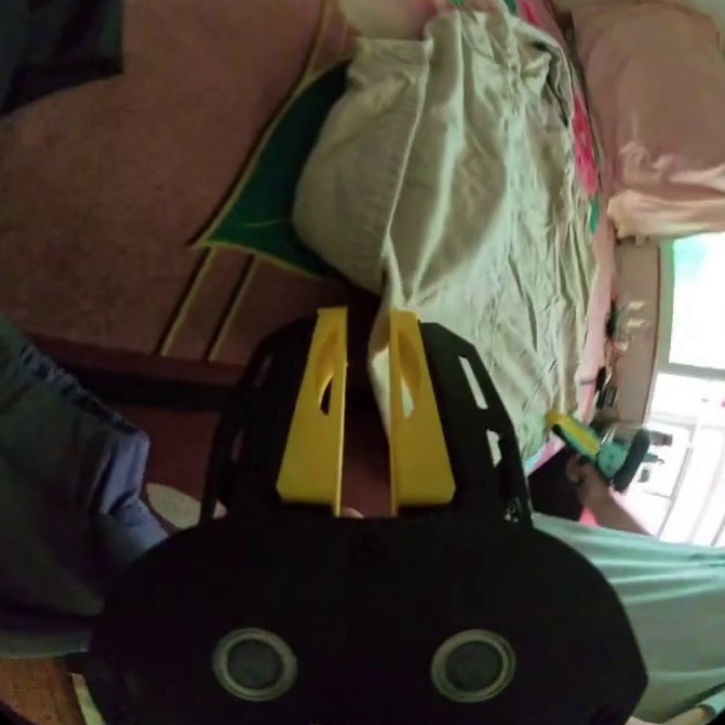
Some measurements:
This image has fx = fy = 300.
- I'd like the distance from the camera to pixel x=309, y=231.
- approximately 14.8 cm
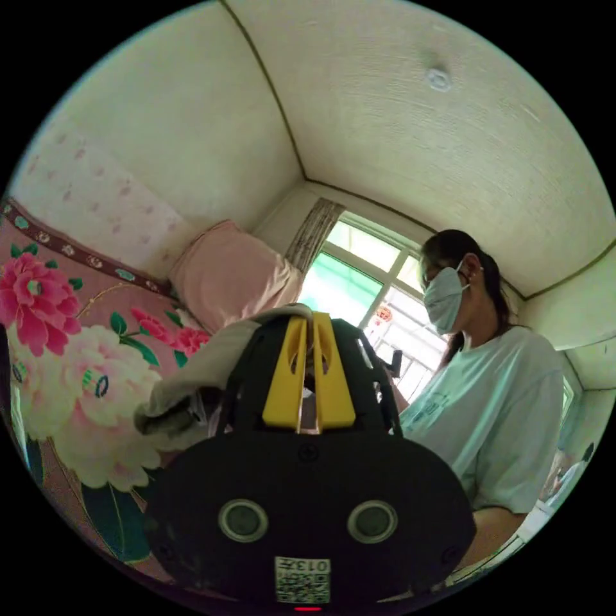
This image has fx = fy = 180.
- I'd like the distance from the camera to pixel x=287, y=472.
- approximately 4.1 cm
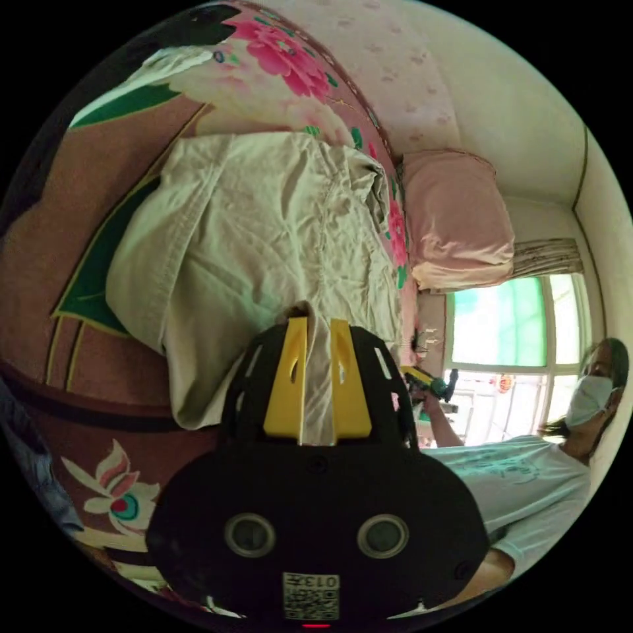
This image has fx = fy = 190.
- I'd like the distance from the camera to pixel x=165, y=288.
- approximately 9.5 cm
